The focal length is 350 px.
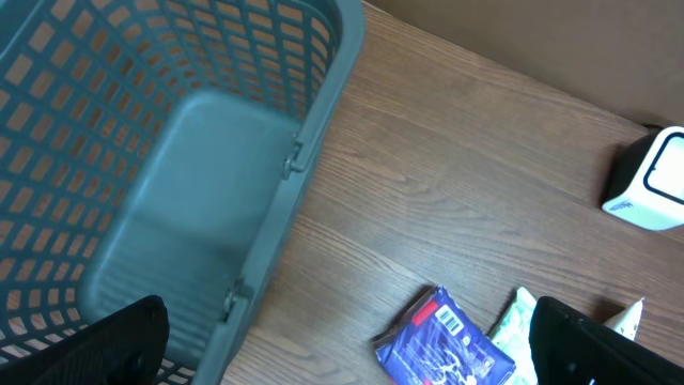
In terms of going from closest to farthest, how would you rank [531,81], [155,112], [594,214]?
[155,112]
[594,214]
[531,81]

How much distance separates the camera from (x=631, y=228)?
51.5cm

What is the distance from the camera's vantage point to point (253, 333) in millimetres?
477

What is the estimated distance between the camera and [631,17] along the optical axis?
43.1cm

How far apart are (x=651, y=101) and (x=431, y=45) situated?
13.34 inches

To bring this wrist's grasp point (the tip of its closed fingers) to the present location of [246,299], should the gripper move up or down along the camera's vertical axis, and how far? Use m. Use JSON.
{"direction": "down", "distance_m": 0.031}

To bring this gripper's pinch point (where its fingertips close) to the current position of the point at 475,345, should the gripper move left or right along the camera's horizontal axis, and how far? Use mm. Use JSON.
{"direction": "right", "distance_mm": 157}

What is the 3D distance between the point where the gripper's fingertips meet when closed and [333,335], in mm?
415

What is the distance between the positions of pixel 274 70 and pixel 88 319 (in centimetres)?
40.1

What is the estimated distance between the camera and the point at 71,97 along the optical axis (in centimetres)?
35.4

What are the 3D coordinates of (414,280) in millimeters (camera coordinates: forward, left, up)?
(495, -101, -123)

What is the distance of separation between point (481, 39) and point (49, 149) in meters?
0.605

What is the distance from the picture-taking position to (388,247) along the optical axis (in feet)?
1.660

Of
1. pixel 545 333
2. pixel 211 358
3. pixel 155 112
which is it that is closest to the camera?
pixel 545 333

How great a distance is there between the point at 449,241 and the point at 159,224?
415 mm

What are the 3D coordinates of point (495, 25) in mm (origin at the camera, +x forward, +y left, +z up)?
(532, -235, 262)

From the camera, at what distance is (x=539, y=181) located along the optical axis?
1.742 ft

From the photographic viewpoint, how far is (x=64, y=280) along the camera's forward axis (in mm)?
437

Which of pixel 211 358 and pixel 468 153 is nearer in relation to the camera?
pixel 211 358

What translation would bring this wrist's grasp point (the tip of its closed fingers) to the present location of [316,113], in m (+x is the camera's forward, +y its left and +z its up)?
(0.148, 0.018, 0.090)

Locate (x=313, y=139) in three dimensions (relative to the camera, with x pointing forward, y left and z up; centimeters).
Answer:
(23.5, 2.0, 3.7)

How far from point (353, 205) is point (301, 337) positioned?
0.198 meters

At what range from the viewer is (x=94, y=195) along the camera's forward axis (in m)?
0.434

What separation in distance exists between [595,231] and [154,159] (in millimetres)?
660

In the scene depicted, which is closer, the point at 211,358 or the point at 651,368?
the point at 651,368

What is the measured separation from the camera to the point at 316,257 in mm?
502

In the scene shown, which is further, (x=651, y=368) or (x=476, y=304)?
(x=476, y=304)
